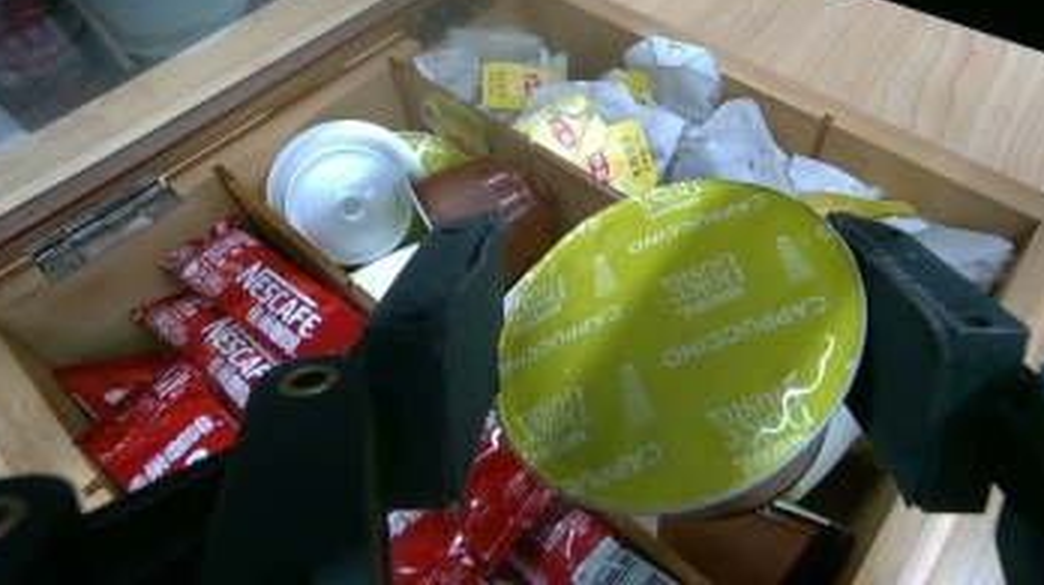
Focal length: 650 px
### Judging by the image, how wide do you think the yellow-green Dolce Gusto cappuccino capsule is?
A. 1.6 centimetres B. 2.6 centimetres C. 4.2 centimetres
C

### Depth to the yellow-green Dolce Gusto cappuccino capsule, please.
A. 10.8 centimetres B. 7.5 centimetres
B

